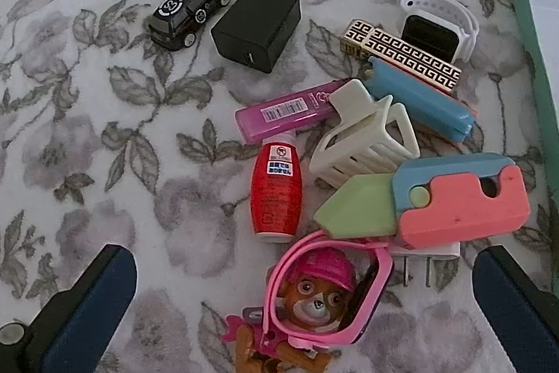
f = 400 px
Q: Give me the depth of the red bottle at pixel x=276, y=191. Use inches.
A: Around 8.2 in.
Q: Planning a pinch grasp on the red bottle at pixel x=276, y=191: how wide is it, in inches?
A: Around 1.1 in across.
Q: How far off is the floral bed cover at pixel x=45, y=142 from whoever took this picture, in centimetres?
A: Estimated at 25.8 cm.
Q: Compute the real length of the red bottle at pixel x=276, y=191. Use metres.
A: close to 0.054 m
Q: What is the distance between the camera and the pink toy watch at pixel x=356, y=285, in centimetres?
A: It's 17.7 cm away.
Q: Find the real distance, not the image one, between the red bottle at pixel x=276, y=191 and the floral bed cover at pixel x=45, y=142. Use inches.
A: Roughly 7.4 in.
